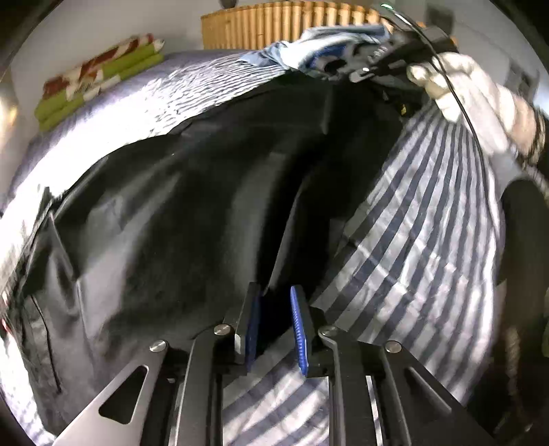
(1) Which one is closer to the lens, the spot at x=323, y=137 or the striped bed seen at x=418, y=219, in this image? Reply in plain English.
Solution: In the comparison between the spot at x=323, y=137 and the striped bed seen at x=418, y=219, the closer to the camera is the striped bed seen at x=418, y=219.
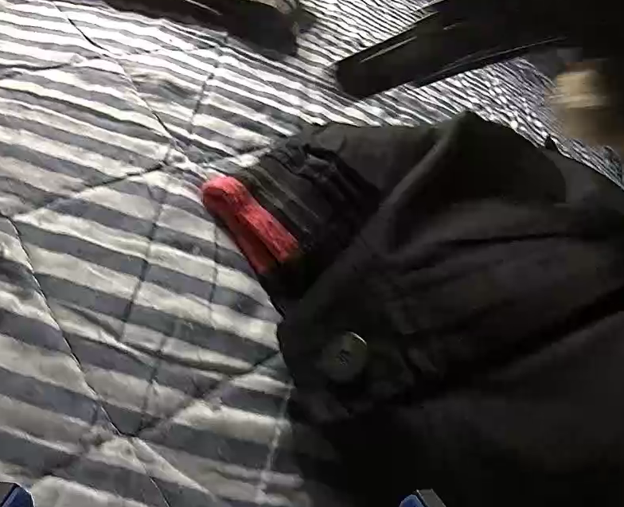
(2) Which one is closer to the lens, the spot at x=74, y=192 or the spot at x=372, y=493, in this image? Reply in plain English.
Solution: In the comparison between the spot at x=74, y=192 and the spot at x=372, y=493, the closer to the camera is the spot at x=372, y=493.
